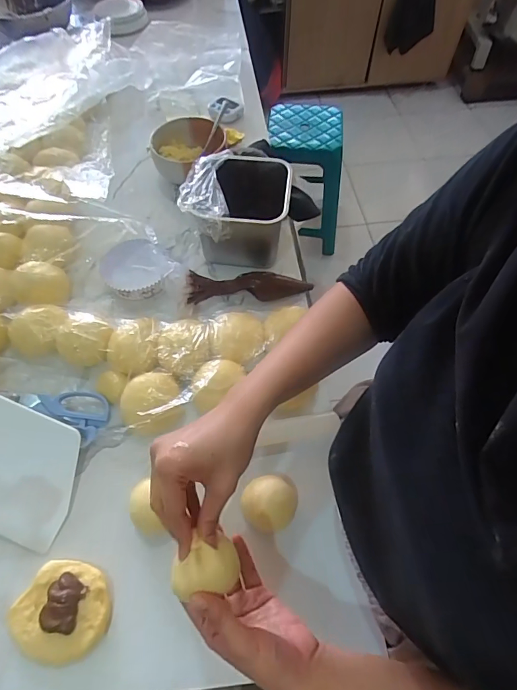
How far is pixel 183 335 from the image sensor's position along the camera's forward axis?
51.8 centimetres

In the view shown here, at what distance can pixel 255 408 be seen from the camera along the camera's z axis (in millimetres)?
345

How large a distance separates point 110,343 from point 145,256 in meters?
0.136

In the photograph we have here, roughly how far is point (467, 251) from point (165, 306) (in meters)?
0.421

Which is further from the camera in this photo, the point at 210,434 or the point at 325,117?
the point at 325,117

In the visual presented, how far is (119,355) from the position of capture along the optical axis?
514mm

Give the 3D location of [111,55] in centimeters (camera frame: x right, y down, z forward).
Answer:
(-31.3, -61.9, 85.0)

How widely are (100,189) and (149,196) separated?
12.9 centimetres

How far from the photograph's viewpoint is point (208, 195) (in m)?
0.556

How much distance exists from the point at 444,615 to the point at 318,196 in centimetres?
167.4

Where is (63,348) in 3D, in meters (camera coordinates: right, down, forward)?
(-0.251, 0.004, 0.523)

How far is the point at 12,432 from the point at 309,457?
1.135 feet

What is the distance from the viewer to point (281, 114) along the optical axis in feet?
4.689

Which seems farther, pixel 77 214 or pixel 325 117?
pixel 325 117

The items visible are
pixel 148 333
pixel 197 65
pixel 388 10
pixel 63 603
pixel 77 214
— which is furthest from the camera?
pixel 388 10

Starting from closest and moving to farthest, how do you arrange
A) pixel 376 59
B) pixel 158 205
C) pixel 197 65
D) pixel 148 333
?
pixel 148 333 → pixel 158 205 → pixel 197 65 → pixel 376 59

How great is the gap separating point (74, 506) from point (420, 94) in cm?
248.1

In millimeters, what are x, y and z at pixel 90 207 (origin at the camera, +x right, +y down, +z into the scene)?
(-244, -200, 584)

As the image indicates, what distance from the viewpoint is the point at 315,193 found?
176.6 cm

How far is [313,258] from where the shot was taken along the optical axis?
1644 millimetres

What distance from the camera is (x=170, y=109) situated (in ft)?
2.744

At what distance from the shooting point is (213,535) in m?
0.332

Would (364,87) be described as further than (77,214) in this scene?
Yes
